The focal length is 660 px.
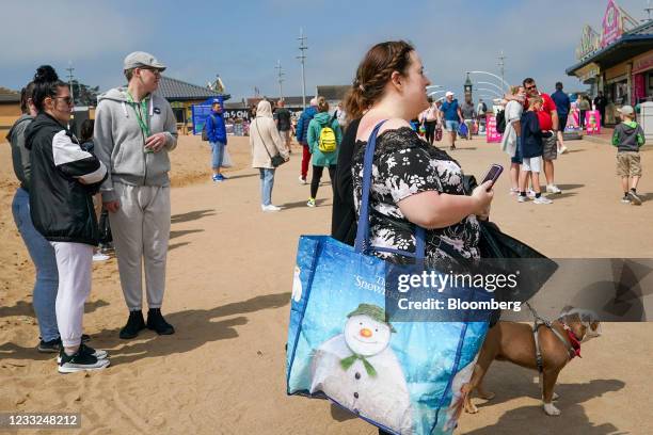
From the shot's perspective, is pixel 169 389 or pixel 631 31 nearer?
pixel 169 389

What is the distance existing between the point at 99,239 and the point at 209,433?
1504 mm

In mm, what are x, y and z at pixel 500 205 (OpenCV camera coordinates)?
(2750, -193, 10422)

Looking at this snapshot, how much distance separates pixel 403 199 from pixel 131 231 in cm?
310

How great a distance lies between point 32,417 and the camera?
381 cm

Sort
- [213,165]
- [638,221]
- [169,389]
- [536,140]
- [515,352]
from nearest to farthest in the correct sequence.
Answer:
1. [515,352]
2. [169,389]
3. [638,221]
4. [536,140]
5. [213,165]

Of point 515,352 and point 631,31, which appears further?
point 631,31

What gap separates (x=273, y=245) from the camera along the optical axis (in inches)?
332

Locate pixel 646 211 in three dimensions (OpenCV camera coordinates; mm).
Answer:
(4463, -82, 9234)

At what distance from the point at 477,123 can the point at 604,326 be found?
29.3 meters

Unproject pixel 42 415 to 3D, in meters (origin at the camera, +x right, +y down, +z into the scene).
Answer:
(-1.65, 1.15, 3.83)

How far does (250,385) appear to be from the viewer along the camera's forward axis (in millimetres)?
4211

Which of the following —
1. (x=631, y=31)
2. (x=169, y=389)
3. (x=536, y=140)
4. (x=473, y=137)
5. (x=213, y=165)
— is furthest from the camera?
(x=473, y=137)

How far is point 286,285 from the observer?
6.58 meters

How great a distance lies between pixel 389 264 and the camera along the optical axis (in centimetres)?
231

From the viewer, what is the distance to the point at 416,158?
2.26 m

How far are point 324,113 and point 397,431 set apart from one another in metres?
9.28

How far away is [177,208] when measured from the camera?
12.5 metres

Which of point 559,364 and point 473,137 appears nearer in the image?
point 559,364

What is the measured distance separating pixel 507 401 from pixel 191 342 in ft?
7.91

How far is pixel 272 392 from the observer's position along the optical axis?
13.4ft

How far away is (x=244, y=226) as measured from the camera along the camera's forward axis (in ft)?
32.9

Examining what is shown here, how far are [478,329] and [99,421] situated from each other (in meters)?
2.48
